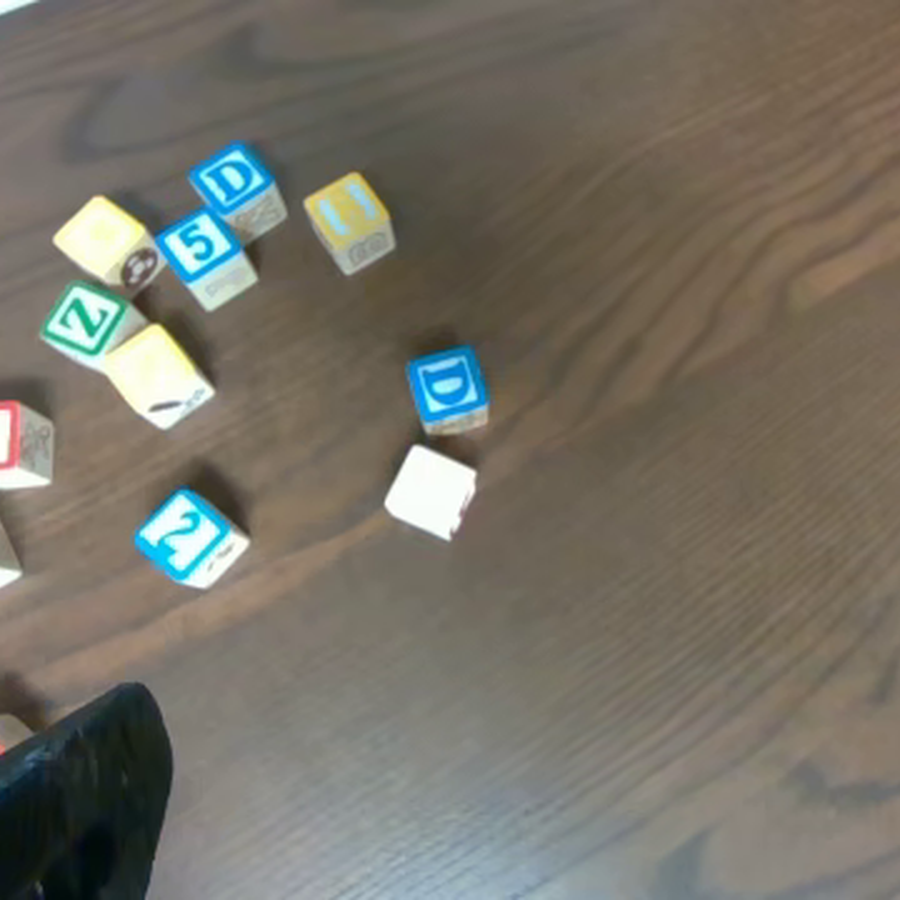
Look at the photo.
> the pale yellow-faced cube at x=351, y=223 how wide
3 centimetres
